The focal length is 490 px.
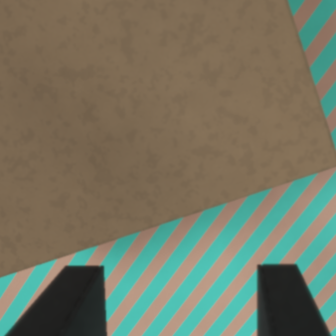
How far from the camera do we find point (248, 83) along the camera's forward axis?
0.123 meters

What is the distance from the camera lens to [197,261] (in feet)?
0.684

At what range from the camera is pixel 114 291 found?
218 millimetres

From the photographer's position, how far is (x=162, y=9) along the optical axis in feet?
0.393

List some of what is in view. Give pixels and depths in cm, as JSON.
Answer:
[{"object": "box", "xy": [74, 56], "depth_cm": 12.7}]

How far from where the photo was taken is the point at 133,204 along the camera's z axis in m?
0.138
